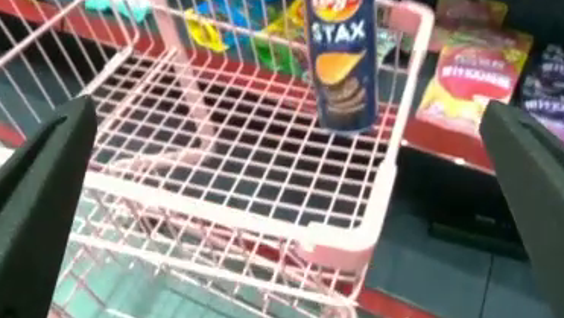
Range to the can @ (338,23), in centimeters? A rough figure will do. 45
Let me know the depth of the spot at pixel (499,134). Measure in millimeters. 121
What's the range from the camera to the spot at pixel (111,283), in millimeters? 1065
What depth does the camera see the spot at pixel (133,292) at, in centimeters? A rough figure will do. 105
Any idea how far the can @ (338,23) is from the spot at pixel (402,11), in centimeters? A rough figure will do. 9
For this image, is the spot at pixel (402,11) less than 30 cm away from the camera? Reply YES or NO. NO.
